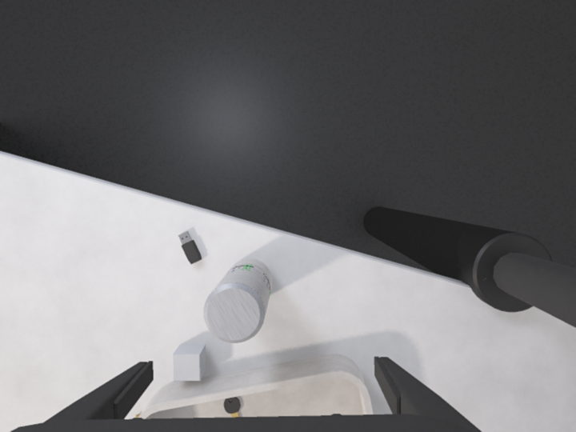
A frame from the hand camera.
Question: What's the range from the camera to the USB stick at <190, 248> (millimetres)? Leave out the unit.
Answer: 477

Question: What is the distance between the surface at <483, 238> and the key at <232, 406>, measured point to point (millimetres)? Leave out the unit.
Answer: 353

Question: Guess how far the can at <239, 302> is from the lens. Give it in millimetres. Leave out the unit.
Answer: 353

